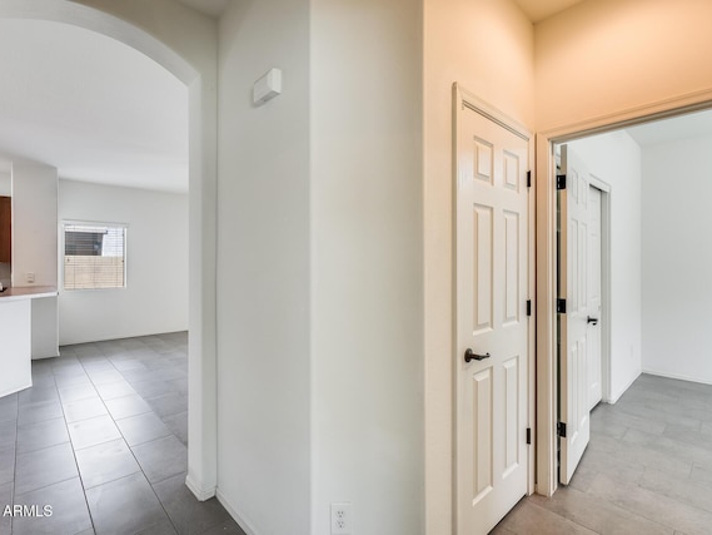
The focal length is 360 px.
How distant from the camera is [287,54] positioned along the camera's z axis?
5.09 ft

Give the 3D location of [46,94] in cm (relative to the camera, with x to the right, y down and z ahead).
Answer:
(-246, -138, 294)

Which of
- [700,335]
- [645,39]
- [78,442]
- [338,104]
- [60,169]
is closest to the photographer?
[338,104]

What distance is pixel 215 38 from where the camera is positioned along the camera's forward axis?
83.0 inches

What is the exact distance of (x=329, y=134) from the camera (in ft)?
4.71

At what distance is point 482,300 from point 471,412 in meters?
0.52

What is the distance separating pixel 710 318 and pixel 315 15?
488cm

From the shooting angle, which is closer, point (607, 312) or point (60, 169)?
point (607, 312)

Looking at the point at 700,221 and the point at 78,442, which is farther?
the point at 700,221

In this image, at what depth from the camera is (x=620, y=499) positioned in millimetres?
2030

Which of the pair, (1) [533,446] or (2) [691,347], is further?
(2) [691,347]

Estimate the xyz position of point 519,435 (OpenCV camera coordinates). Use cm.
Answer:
(92, 94, 200)

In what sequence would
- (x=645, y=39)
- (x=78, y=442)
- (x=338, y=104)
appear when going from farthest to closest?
(x=78, y=442) → (x=645, y=39) → (x=338, y=104)

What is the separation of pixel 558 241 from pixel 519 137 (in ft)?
2.17

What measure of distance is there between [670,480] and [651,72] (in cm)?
236

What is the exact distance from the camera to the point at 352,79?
4.78ft

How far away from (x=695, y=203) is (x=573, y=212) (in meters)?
2.88

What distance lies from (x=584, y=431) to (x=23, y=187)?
22.7 ft

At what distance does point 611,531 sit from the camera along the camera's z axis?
1790 mm

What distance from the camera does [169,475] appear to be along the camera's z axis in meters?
2.36

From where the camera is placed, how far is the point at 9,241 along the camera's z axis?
5.75 metres

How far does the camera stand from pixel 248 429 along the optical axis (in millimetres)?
1827

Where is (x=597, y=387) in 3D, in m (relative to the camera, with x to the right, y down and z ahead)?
(2.20, 1.09, 3.25)
